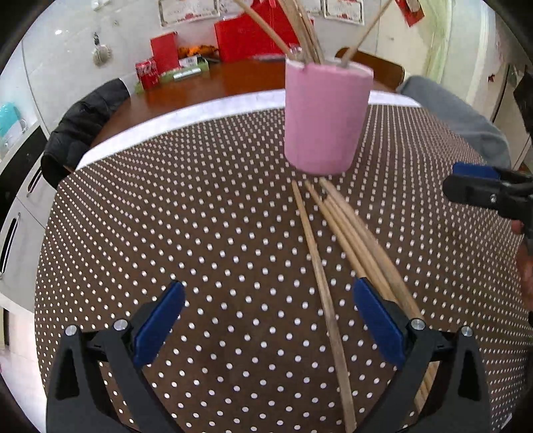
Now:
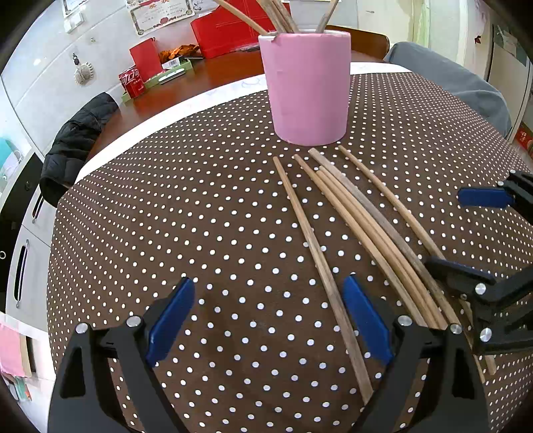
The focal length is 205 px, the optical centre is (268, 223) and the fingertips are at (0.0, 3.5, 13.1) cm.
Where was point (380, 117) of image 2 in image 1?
[386, 151]
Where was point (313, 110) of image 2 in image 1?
[327, 142]
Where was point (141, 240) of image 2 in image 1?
[143, 242]
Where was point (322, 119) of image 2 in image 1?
[333, 151]
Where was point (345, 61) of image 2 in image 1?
[365, 98]
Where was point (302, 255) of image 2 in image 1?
[299, 280]
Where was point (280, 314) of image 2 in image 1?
[273, 331]
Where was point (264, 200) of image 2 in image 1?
[267, 222]
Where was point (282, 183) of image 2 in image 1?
[286, 208]
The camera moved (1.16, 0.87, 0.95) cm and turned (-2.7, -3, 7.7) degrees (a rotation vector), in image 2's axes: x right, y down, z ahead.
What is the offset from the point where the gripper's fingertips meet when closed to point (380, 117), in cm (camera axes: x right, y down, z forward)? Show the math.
Match in image 1: (386, 151)
Lens distortion: too large to triangulate
Depth by eye ≈ 20.6 cm
Right of the camera ≈ 14.3 cm
Down from the camera ≈ -13.4 cm
From the fingertips = (right, down, depth) - fingertips = (14.3, -13.4, 20.6) - (0.0, 3.5, 13.1) = (14.3, -16.9, 7.5) cm
Is that point where the fingertips would close? no
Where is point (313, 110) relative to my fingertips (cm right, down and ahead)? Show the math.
Match in image 1: (327, 142)
Lens distortion: too large to triangulate
Depth by eye ≈ 15.5 cm
Right of the camera ≈ 4.0 cm
Down from the camera ≈ -9.7 cm
From the fingertips = (right, down, depth) - fingertips = (4.0, -9.7, 15.5) - (0.0, 3.5, 13.1) = (4.0, -13.2, 2.4) cm
Is that point where the fingertips would close? no
